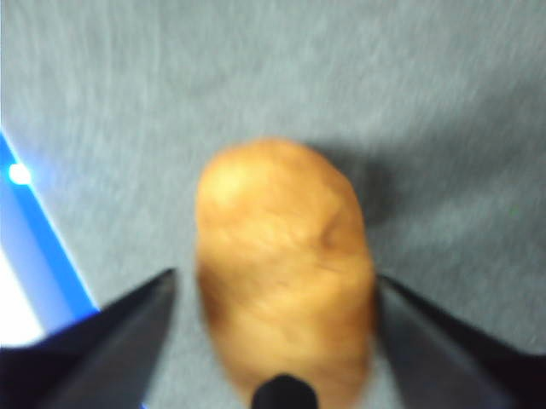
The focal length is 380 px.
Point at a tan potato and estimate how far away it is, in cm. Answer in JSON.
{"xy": [285, 268], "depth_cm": 10.6}
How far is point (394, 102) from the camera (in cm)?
15.1
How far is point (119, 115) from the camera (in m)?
0.155
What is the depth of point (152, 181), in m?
0.158
